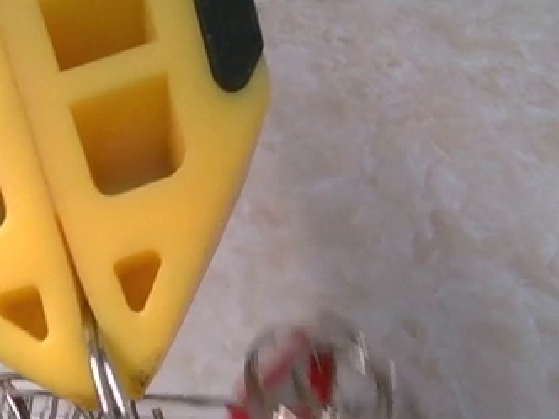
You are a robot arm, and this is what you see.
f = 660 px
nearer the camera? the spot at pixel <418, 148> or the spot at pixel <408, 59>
the spot at pixel <418, 148>
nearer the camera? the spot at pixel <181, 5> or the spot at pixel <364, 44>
the spot at pixel <181, 5>
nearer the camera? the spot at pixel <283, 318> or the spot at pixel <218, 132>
the spot at pixel <218, 132>
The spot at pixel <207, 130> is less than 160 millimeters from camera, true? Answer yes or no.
yes
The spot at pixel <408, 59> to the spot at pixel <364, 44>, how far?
40 millimeters
